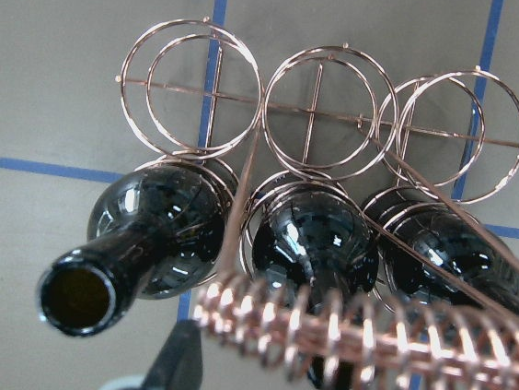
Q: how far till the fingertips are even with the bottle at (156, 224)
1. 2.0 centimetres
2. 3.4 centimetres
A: 2.
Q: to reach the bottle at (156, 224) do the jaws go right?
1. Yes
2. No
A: 2.
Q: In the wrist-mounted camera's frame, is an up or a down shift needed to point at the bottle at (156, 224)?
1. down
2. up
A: 2.
